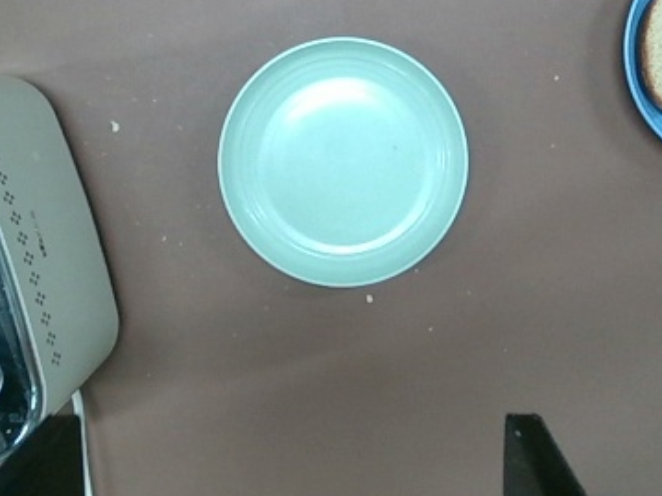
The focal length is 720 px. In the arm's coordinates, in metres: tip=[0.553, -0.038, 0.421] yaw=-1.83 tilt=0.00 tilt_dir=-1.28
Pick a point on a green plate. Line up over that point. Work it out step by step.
Green plate: pixel (342, 159)
Spot straight below the gripper: (328, 190)
Gap right in the image: about 0.012 m
Gap up in the image: about 0.026 m
Image right, in the arm's axes = (cos(yaw), sin(yaw)) = (cos(-1.83), sin(-1.83)) = (-0.256, -0.967)
Image up, in the arm's axes = (-sin(yaw), cos(yaw)) = (0.967, -0.256)
Move = gap right * image right + gap up * image up = 0.012 * (-0.256, -0.967) + 0.026 * (0.967, -0.256) = (0.022, -0.018) m
Target = tip + move = (0.553, -0.038) + (0.022, -0.018) = (0.575, -0.056) m
Length of the move = sqrt(0.022^2 + (-0.018)^2) = 0.028 m
Lined up already (within 0.02 m)? 0.028 >= 0.02, so no
